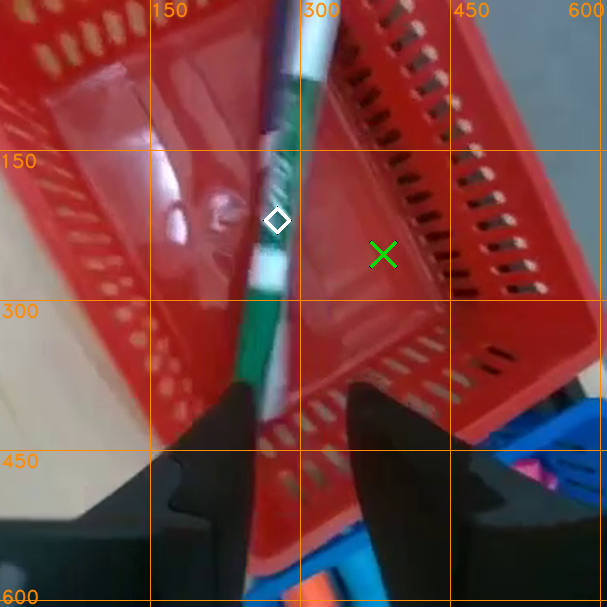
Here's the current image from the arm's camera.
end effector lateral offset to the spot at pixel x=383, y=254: 36 mm to the right
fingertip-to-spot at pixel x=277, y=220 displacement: 2 mm to the left, 23 mm up, 63 mm forward
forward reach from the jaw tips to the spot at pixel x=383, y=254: 88 mm
